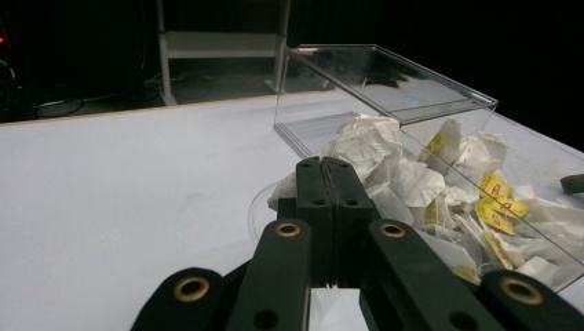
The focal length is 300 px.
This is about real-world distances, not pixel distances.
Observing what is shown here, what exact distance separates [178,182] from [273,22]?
1791 millimetres

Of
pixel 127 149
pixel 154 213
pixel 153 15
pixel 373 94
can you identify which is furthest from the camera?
pixel 153 15

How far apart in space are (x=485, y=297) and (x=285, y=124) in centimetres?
34.0

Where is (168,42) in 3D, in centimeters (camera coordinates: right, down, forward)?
(-64.7, -64.8, 155.8)

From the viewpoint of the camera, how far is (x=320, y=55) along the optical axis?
380 mm

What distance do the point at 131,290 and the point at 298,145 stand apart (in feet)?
0.750

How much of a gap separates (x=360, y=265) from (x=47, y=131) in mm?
396

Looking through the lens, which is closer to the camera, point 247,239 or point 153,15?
point 247,239

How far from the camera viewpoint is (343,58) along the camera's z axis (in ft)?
1.323

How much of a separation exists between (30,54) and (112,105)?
0.374m

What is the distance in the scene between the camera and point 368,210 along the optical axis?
78mm

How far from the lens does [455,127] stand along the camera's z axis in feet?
0.955

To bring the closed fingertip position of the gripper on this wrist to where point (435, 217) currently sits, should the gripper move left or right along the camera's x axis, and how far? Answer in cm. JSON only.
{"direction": "right", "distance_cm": 10.7}

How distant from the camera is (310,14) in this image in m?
1.846

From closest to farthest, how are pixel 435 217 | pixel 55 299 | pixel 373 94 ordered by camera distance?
pixel 55 299 < pixel 435 217 < pixel 373 94

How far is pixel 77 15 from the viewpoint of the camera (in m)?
1.269

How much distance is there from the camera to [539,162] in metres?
0.459

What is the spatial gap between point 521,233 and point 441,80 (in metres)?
0.199

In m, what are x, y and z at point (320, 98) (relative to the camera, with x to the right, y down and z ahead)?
(0.029, -0.070, 0.313)

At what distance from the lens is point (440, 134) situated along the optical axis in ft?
1.007

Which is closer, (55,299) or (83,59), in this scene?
(55,299)

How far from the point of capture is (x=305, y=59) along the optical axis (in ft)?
1.050

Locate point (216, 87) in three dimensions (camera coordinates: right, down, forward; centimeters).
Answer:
(-49.5, -51.4, 196.3)

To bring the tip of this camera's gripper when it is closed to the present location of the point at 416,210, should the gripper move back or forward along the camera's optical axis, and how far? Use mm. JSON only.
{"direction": "forward", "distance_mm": 136}

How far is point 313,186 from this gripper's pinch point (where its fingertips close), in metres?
0.024

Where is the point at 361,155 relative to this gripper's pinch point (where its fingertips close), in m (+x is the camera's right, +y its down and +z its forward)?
(0.018, -0.012, 0.005)
